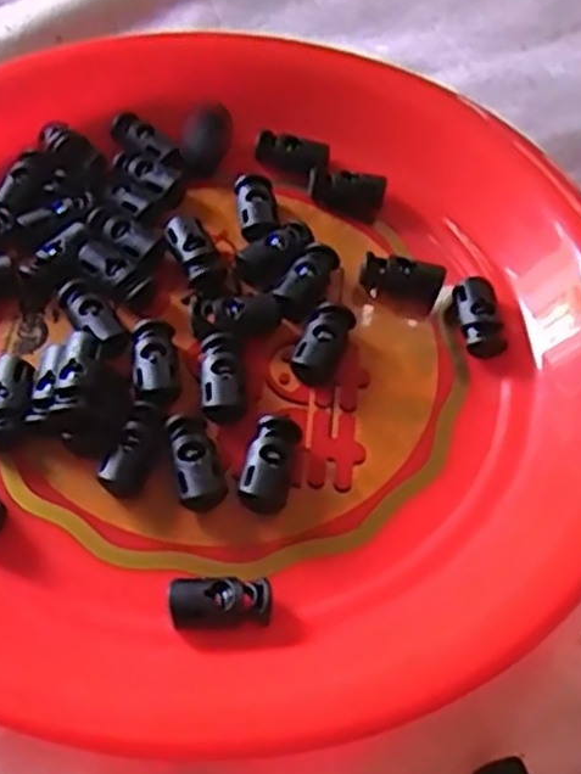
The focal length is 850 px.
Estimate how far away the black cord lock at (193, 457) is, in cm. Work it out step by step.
Edge pixels: (185, 415), (207, 511)
Real size ≈ 2.8 cm
Size in pixels = √((207 − 185)² + (511 − 415)²) = 98 px
Depth = focal length × real size ÷ size in pixels = 850 × 2.8 ÷ 98 = 24.3 cm
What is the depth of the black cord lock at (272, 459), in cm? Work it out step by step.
Edge pixels: (282, 415), (257, 513)
Real size ≈ 2.9 cm
Size in pixels = √((282 − 257)² + (513 − 415)²) = 101 px
Depth = focal length × real size ÷ size in pixels = 850 × 2.9 ÷ 101 = 24.4 cm
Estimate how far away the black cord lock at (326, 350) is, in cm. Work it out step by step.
Edge pixels: (341, 305), (306, 385)
Real size ≈ 2.8 cm
Size in pixels = √((341 − 306)² + (385 − 305)²) = 87 px
Depth = focal length × real size ÷ size in pixels = 850 × 2.8 ÷ 87 = 27.4 cm
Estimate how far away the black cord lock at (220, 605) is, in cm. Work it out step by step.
Edge pixels: (168, 603), (272, 599)
Real size ≈ 2.8 cm
Size in pixels = √((272 − 168)² + (603 − 599)²) = 104 px
Depth = focal length × real size ÷ size in pixels = 850 × 2.8 ÷ 104 = 22.9 cm
